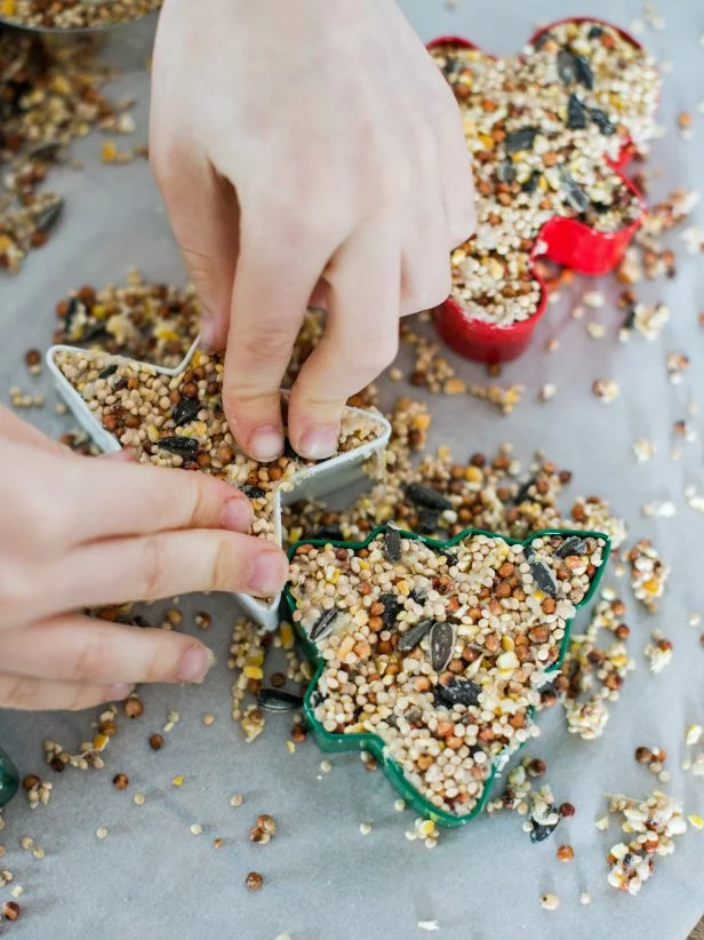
From end to end, how long is the white metal star cookie cutter at x=301, y=483, in centimeters? -> 7.4
need width of the green christmas tree cookie cutter at x=375, y=740
Use centimeters. -> 6.1
Work out whether the red cookie cutter at x=551, y=246 or the green christmas tree cookie cutter at x=375, y=740 is the more distant one. -> red cookie cutter
narrower than 3 cm, the red cookie cutter at x=551, y=246? (yes/no) -> No
Distance between the red cookie cutter at x=551, y=246 and the green christmas tree cookie cutter at x=375, y=740 please
Use centimeters. -> 13.7
